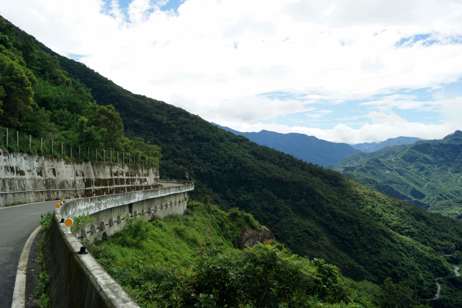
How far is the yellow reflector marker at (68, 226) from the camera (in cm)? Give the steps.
Edges: (68, 218), (68, 233)
True span parallel to the image plane ≈ 34.5 cm
Span in the image = 233 - 218 = 15 px
Focal length ≈ 330 px
Distance = focal length * true span / span in the image = 330 * 34.5 / 15 = 759.0 cm
